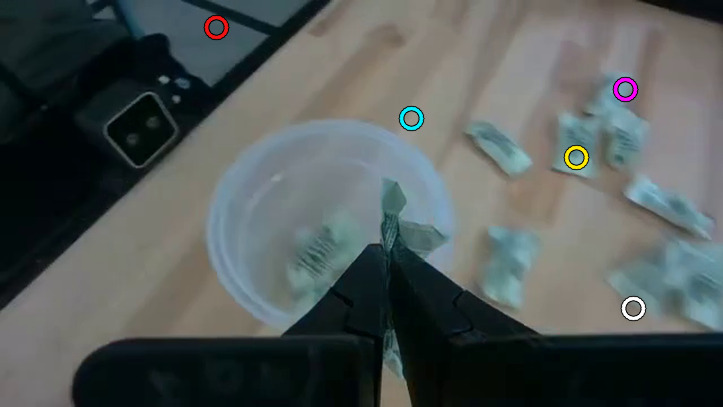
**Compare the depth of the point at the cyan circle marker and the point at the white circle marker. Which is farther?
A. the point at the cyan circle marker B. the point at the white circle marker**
A

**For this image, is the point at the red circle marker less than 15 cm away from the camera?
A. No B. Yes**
A

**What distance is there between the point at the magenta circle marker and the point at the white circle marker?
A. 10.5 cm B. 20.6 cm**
B

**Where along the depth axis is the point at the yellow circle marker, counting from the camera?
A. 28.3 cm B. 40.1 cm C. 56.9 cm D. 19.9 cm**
A

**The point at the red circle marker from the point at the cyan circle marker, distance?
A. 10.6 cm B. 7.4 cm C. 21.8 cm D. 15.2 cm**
C

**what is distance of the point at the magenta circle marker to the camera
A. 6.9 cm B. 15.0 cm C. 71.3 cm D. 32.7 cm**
D

